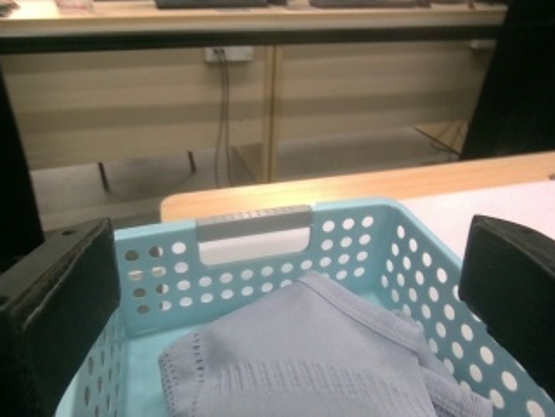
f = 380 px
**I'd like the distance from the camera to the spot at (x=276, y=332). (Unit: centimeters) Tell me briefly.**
Measured from the camera, the spot at (x=276, y=332) is 20.1 centimeters away.

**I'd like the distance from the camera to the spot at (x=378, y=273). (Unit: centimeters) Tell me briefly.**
Measured from the camera, the spot at (x=378, y=273) is 30.0 centimeters away.

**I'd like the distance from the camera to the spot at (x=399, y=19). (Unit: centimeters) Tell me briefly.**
Measured from the camera, the spot at (x=399, y=19) is 122.4 centimeters away.

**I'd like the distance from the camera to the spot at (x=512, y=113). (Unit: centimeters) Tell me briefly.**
Measured from the camera, the spot at (x=512, y=113) is 141.0 centimeters away.

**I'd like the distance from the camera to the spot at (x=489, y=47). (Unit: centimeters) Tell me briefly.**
Measured from the camera, the spot at (x=489, y=47) is 173.7 centimeters away.

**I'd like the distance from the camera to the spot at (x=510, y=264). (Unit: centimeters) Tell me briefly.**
Measured from the camera, the spot at (x=510, y=264) is 8.1 centimeters away.

